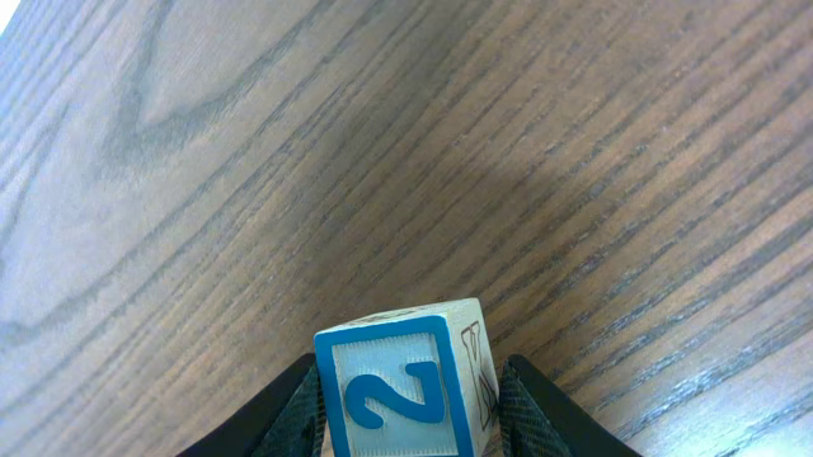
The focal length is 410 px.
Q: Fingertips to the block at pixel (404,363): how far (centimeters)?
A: 1.8 centimeters
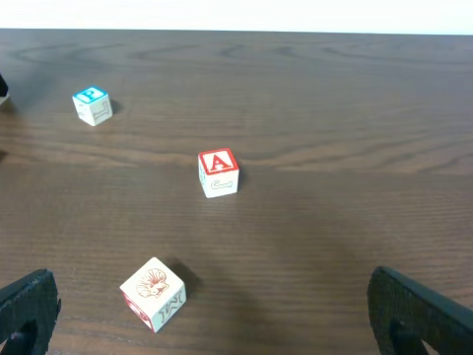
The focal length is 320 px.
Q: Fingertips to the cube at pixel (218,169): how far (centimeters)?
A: 18.8 centimeters
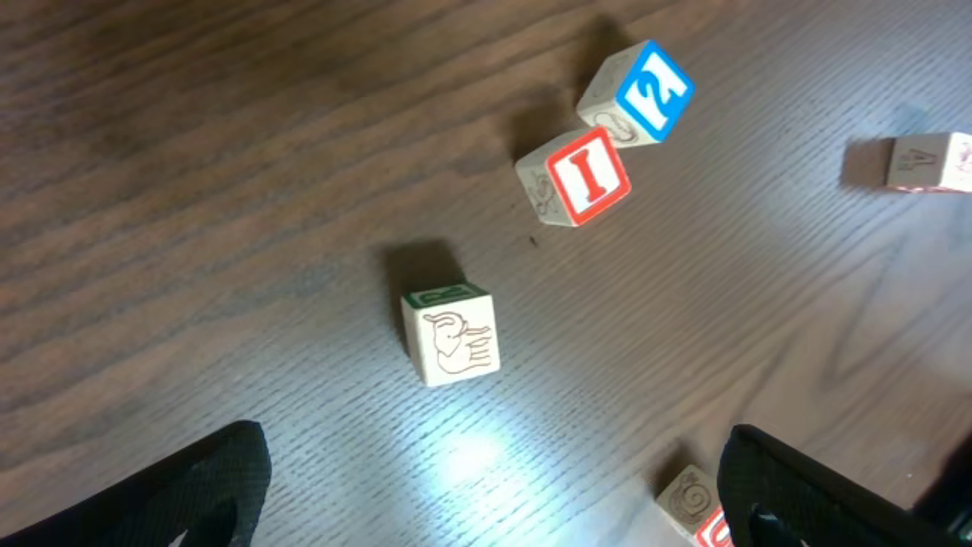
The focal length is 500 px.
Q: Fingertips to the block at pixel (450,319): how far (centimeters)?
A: 8.7 centimeters
